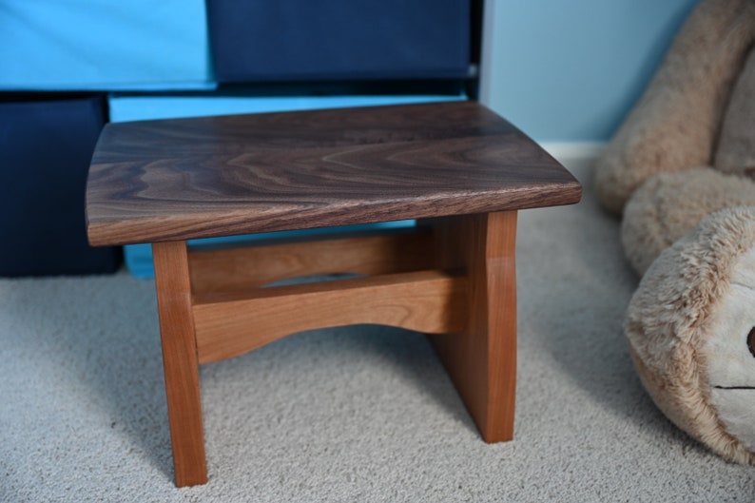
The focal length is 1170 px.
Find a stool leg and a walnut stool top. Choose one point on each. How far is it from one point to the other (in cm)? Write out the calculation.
Stool leg: at (181, 361), depth ≈ 92.1 cm
Walnut stool top: at (311, 170), depth ≈ 93.6 cm
Offset in the image plane ≈ 18.2 cm
Depth offset = 93.6 − 92.1 = 1.5 cm
Distance = √(offset in the image plane² + depth offset²) = √(18.2² + 1.5²) = 18.3 cm
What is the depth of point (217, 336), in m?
0.959
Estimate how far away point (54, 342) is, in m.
1.158
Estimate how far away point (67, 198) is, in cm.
124.4
